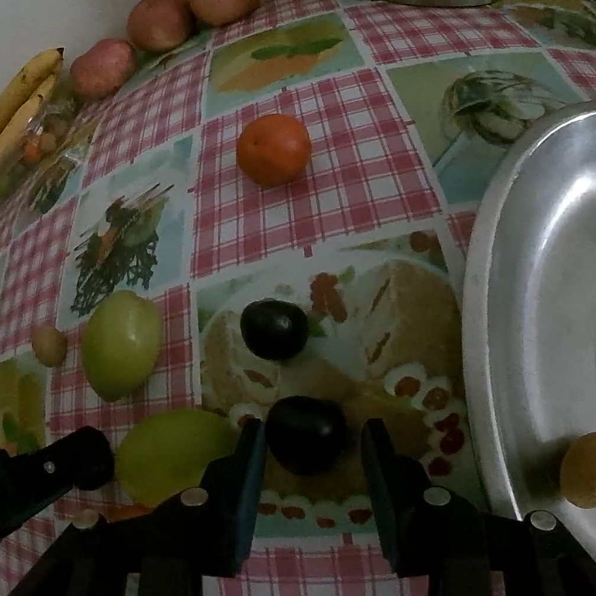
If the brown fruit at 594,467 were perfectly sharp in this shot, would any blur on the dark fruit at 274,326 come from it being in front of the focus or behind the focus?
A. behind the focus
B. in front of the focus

A.

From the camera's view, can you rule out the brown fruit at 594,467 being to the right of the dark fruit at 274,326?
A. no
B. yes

A.

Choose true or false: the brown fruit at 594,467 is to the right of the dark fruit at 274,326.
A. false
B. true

B.

